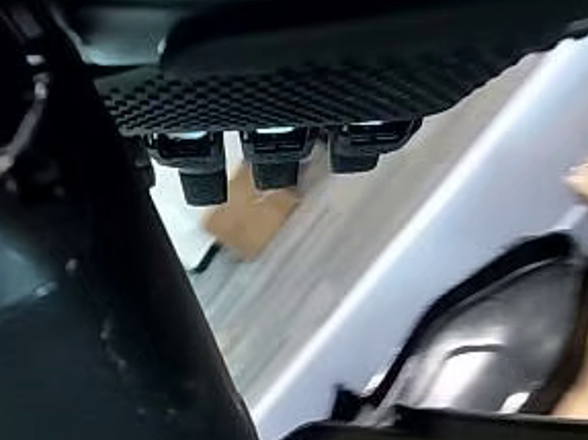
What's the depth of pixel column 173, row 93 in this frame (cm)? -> Looks like 8.6 centimetres.
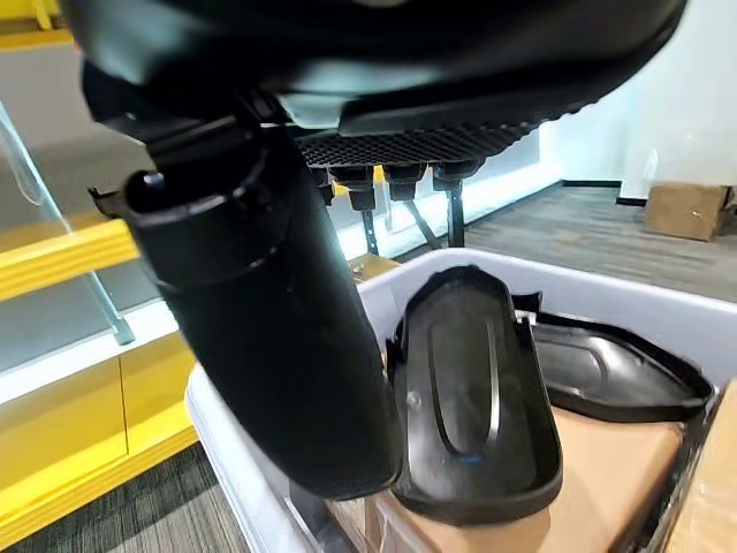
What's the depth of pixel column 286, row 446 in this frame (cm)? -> Looks like 7.1 centimetres.
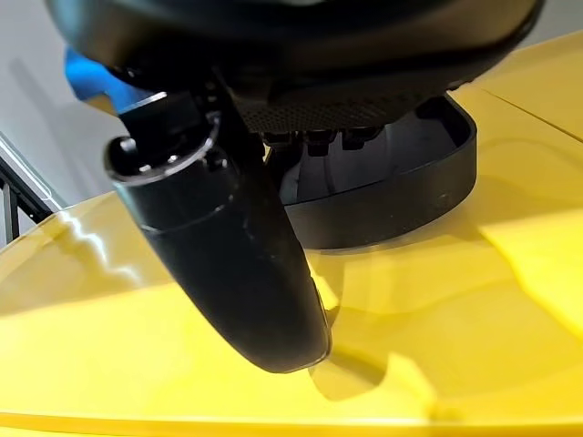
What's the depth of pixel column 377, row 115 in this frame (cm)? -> Looks like 6.9 centimetres.
